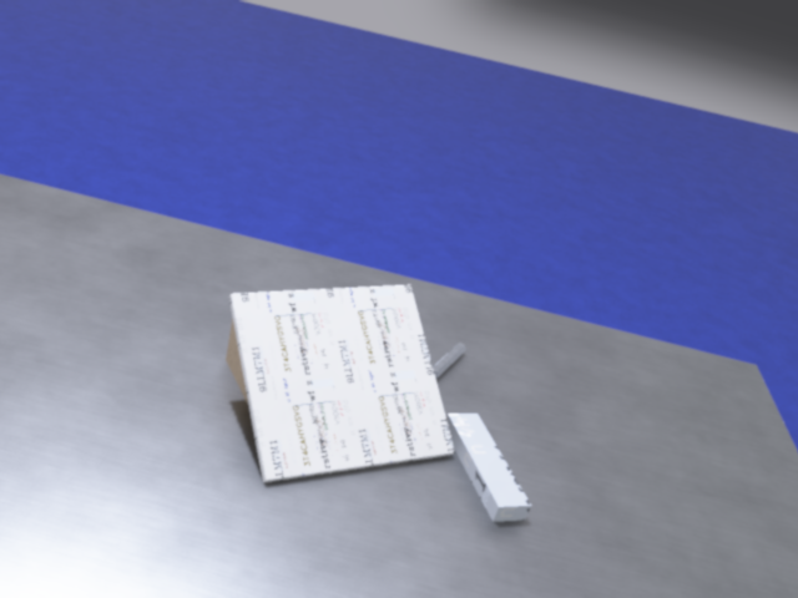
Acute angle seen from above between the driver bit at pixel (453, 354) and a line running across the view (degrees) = 61
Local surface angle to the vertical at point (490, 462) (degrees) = 90
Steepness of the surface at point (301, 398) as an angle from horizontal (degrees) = 34
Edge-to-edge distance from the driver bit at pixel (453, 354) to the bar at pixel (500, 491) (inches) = 2.0
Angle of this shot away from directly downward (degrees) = 61
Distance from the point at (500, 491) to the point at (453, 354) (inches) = 5.9
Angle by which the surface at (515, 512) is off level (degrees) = 89
